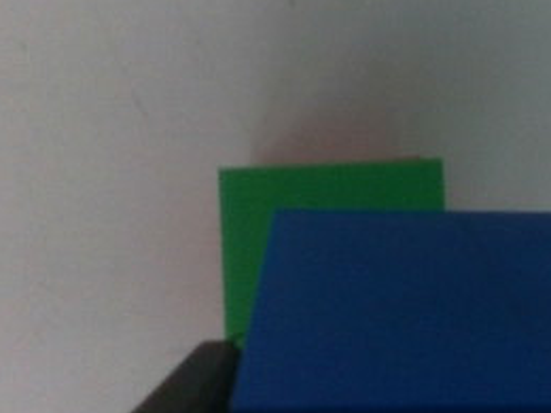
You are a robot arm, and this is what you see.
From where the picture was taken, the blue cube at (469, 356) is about 12 centimeters away.
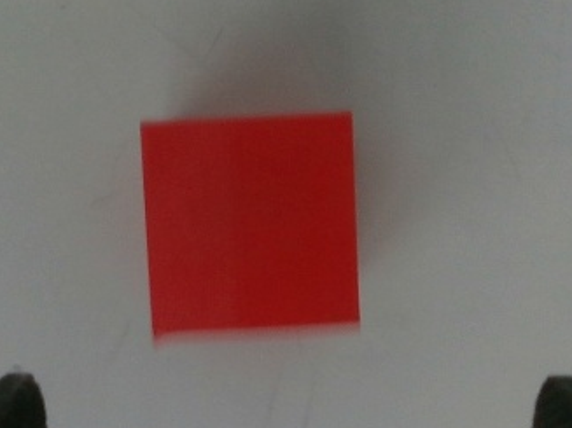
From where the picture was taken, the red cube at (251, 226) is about 17 centimeters away.
